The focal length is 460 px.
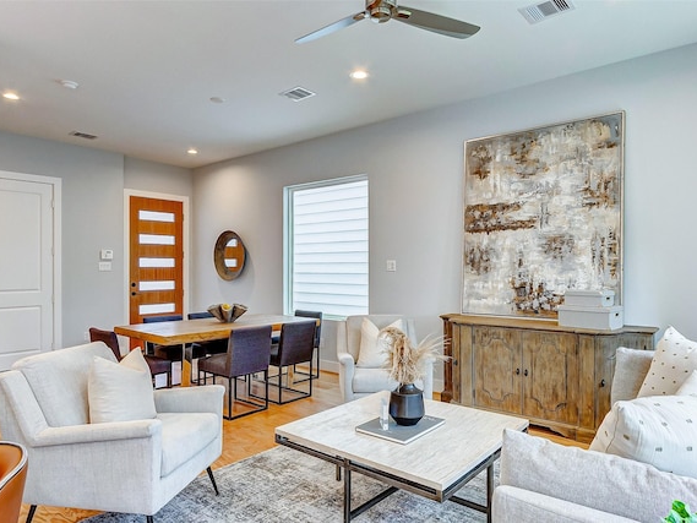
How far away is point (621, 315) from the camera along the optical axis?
3.36 metres

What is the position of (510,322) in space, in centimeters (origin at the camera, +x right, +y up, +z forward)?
(131, -50, 366)

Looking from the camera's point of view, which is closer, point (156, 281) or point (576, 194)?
point (576, 194)

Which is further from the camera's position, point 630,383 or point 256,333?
point 256,333

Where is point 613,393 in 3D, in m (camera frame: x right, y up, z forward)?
(1.35, -0.67, 2.29)

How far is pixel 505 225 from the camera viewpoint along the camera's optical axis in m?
4.02

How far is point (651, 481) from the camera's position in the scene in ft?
3.40

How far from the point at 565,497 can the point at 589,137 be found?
323 centimetres

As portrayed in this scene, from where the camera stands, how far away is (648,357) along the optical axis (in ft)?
7.34

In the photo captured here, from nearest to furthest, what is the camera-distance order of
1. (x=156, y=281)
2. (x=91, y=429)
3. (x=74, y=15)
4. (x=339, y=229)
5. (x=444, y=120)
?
(x=91, y=429), (x=74, y=15), (x=444, y=120), (x=339, y=229), (x=156, y=281)

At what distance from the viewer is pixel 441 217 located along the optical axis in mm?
4460

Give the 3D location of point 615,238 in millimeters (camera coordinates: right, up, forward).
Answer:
(2045, 178, 3438)

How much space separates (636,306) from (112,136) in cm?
573

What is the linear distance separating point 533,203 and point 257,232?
372 centimetres

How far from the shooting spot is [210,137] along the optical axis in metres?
5.54

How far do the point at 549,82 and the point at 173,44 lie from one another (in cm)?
297

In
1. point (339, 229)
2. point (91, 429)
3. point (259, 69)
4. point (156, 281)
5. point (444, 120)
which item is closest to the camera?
point (91, 429)

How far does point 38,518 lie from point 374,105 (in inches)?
155

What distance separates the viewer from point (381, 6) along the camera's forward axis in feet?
7.38

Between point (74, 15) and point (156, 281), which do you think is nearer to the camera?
point (74, 15)

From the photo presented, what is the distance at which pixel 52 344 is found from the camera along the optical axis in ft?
18.9

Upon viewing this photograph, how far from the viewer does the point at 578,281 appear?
3605 millimetres

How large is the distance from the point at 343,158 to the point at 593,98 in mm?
2639
